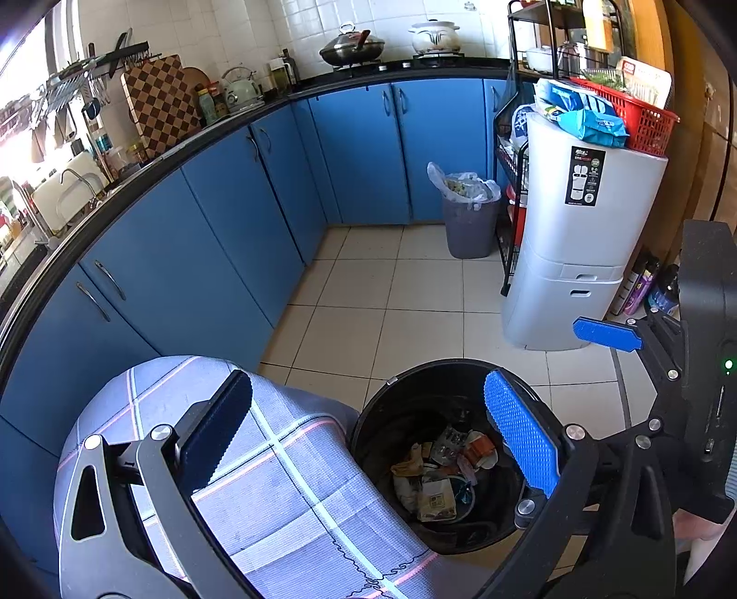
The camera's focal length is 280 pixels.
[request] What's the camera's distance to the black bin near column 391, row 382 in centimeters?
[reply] 30.3 centimetres.
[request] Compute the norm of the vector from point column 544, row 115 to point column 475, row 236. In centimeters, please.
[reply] approx 68.0 centimetres
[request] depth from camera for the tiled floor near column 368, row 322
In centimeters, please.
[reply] I'd say 105.2 centimetres.
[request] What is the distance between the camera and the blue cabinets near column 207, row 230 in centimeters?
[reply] Somewhere near 69.6 centimetres.
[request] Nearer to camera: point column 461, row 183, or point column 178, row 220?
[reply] Point column 178, row 220 is closer to the camera.
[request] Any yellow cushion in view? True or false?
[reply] False
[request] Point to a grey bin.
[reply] column 470, row 226
